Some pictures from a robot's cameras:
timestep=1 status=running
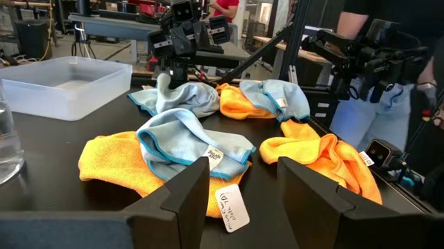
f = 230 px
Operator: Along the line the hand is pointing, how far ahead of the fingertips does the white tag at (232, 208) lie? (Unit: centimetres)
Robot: around 12.5 cm
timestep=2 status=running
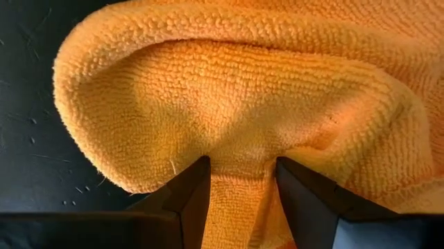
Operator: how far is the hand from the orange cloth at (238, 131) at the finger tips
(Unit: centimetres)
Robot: around 2.2 cm
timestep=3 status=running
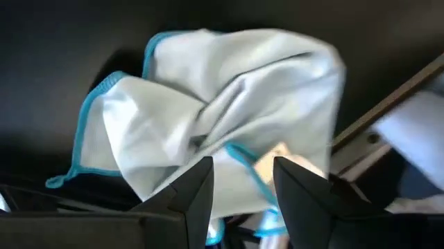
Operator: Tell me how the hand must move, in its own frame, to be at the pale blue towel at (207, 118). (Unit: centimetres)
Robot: left 2.2 cm, up 0.3 cm and forward 6.4 cm
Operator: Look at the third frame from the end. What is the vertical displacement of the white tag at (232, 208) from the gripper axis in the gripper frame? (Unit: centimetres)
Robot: down 13.1 cm
